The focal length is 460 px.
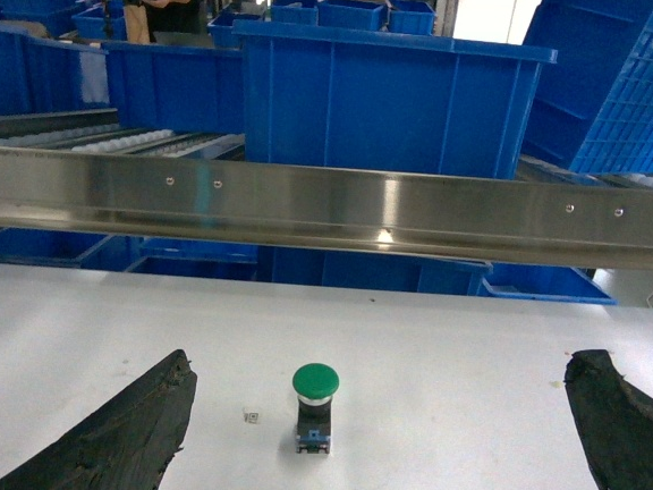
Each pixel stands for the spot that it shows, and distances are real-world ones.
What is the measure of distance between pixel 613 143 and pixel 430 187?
0.388 m

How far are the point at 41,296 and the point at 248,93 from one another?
0.364m

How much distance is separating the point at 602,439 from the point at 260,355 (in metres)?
0.442

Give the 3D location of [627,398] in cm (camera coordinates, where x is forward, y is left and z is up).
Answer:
(8.0, -5.4, -2.8)

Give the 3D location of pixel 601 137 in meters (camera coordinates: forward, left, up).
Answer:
(0.683, -0.413, 0.161)

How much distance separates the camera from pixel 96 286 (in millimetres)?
605

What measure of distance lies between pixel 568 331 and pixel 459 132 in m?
0.288

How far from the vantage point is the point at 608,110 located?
0.651 m

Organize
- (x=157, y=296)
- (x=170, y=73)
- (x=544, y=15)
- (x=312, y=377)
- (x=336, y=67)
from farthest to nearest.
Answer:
(x=170, y=73) > (x=544, y=15) > (x=157, y=296) > (x=336, y=67) > (x=312, y=377)

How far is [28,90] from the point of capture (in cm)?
96.1

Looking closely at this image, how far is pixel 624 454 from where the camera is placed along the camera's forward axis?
7.9 cm

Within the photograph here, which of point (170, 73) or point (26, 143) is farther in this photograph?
point (170, 73)

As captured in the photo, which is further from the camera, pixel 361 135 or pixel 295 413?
pixel 361 135

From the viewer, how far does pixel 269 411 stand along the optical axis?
0.430 m

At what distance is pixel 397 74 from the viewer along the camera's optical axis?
1.647 ft

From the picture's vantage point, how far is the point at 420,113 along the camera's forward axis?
20.39 inches

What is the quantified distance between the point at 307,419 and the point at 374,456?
70mm

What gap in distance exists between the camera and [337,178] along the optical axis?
518mm

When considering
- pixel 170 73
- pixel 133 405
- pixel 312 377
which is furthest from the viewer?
pixel 170 73

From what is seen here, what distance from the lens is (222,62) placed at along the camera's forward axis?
953mm

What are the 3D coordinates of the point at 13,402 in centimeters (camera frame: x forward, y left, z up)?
(43.3, 29.4, -14.8)

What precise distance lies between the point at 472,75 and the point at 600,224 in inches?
9.26

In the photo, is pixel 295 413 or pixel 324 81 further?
pixel 324 81
